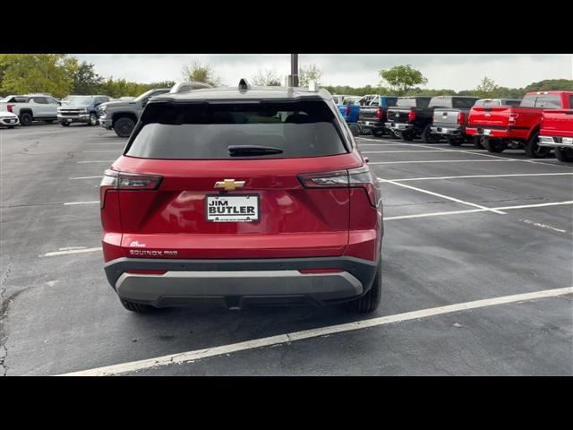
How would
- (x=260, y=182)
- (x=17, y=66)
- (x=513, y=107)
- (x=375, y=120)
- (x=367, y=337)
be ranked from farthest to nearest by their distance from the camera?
(x=17, y=66) > (x=375, y=120) > (x=513, y=107) > (x=367, y=337) > (x=260, y=182)

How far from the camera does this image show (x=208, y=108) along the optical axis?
3605mm

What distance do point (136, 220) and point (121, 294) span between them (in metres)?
0.50

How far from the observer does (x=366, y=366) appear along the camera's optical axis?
3420mm

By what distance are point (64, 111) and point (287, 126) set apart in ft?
111

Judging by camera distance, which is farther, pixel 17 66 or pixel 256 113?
pixel 17 66

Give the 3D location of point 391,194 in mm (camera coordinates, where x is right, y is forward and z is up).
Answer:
(1929, 9727, 369)

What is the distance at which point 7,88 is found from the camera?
61281mm

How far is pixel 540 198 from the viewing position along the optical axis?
9.47 metres

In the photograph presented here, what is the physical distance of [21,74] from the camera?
61.4 meters

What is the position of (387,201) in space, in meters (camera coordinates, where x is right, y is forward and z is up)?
(1.73, 9.13, 0.24)

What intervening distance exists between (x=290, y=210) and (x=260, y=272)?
0.44m

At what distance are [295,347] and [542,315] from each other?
2070mm

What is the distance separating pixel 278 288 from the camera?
10.9ft

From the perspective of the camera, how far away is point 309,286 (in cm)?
333

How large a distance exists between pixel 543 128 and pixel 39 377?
14.8m

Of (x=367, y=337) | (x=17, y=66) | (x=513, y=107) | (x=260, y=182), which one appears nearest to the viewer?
(x=260, y=182)

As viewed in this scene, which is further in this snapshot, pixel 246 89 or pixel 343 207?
pixel 246 89

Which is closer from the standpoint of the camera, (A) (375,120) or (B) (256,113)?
(B) (256,113)

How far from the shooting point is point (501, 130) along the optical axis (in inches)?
656

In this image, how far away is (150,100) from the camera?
3779 mm

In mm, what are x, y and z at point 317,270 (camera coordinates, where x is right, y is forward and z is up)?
(195, 3342, -353)

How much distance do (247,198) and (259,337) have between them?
1.17 m
